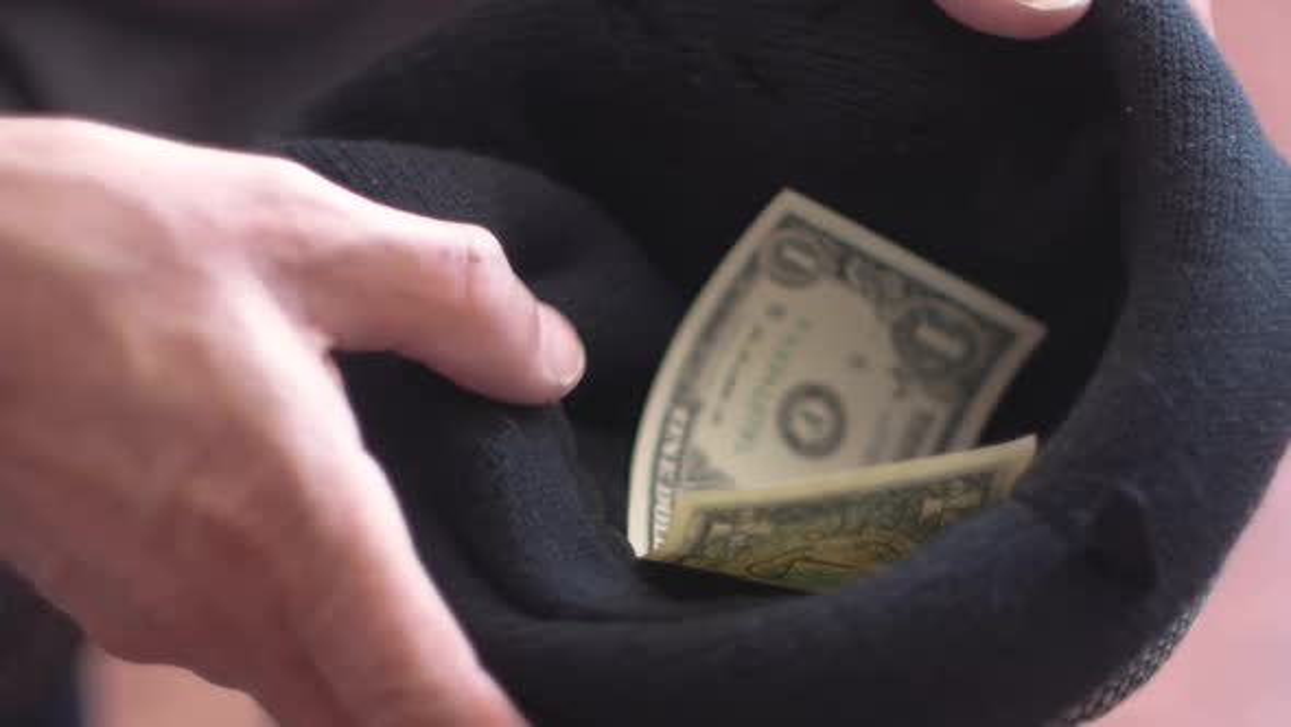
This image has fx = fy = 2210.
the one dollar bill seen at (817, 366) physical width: 5.8 cm
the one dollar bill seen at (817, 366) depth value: 48.4 cm
